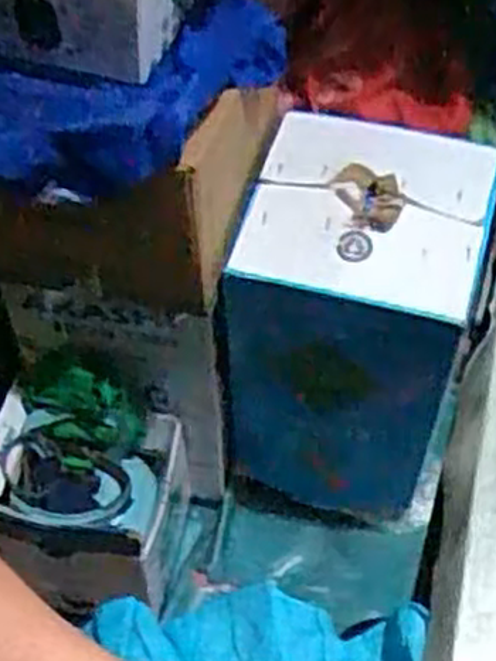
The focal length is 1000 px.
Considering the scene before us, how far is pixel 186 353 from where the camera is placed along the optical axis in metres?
1.148

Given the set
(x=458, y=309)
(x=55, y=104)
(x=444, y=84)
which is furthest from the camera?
(x=444, y=84)

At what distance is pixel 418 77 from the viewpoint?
1.169m

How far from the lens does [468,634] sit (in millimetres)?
399

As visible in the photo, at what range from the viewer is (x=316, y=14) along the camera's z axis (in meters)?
1.155

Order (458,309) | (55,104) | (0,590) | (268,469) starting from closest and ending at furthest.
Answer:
(0,590)
(55,104)
(458,309)
(268,469)

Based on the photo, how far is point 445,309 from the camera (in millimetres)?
985

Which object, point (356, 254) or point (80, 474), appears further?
point (80, 474)

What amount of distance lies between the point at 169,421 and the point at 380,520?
12.77 inches

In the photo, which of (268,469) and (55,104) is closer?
(55,104)

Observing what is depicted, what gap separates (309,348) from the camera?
1.104 meters

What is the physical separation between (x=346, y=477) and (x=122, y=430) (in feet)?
0.965

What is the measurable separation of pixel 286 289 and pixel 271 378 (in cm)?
16.6

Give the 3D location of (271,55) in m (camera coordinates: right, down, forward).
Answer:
(0.022, -0.263, 0.979)

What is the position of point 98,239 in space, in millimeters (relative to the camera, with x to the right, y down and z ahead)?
(-150, -91, 1004)

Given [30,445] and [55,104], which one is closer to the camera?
[55,104]

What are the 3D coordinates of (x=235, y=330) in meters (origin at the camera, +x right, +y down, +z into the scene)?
(-0.014, 0.000, 1.110)

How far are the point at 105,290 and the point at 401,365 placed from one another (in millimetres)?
327

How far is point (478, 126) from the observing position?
1167mm

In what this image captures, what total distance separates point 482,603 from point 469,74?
34.27 inches

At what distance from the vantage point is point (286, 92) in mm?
1148

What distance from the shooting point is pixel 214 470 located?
4.087ft

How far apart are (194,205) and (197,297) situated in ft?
0.403
